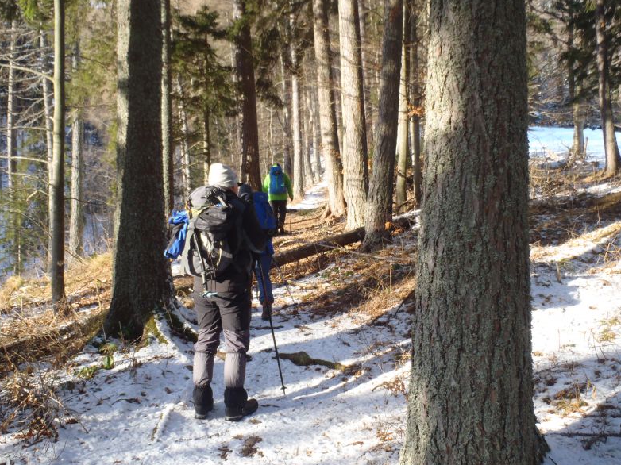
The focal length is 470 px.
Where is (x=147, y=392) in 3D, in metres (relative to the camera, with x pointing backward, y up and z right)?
(-4.42, -1.54, -1.57)

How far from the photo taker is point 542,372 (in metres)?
3.94

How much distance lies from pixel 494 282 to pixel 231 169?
2792 mm

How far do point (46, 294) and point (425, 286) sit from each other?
365 inches

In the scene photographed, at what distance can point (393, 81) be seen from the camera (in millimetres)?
8099

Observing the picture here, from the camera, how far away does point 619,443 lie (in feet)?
8.89

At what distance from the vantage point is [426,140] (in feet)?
8.42

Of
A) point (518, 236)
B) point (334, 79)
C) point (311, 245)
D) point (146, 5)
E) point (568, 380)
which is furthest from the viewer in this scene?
point (334, 79)

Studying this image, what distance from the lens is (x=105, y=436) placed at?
3748mm

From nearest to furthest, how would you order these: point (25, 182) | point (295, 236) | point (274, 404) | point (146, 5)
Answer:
point (274, 404), point (146, 5), point (295, 236), point (25, 182)

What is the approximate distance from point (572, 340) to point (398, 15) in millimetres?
6114

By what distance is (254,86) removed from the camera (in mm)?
12090

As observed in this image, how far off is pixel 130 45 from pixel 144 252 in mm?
2290

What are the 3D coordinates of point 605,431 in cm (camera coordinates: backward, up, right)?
(-287, -123, 183)

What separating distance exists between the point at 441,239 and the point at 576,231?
19.8 ft

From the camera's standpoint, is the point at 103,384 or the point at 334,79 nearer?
the point at 103,384

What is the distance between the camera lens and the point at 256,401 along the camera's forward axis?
4238mm

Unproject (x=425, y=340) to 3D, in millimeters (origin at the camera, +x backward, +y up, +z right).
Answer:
(-2538, -595, 628)

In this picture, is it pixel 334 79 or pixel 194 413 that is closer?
pixel 194 413

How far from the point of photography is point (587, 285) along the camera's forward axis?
540 cm

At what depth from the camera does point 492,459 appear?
2385mm

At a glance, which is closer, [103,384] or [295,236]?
[103,384]

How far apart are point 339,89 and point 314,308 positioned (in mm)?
5294
